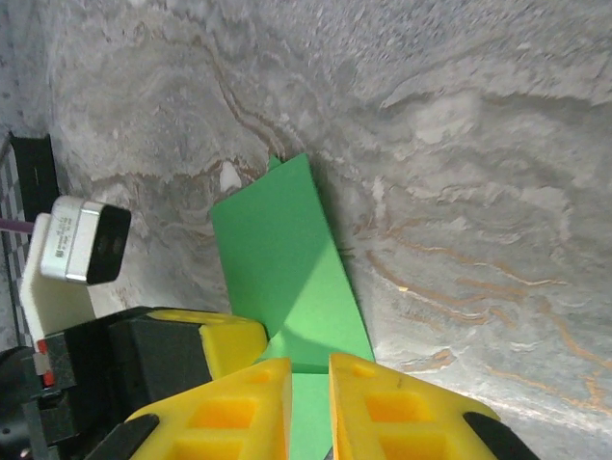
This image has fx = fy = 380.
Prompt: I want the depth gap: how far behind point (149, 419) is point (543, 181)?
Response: 2.0 inches

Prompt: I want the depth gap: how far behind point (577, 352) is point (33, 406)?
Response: 1.6 inches

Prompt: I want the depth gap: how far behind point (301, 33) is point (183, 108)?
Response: 3.1 inches

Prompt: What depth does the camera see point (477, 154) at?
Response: 5.0 inches

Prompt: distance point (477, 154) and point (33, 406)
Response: 7.8 inches

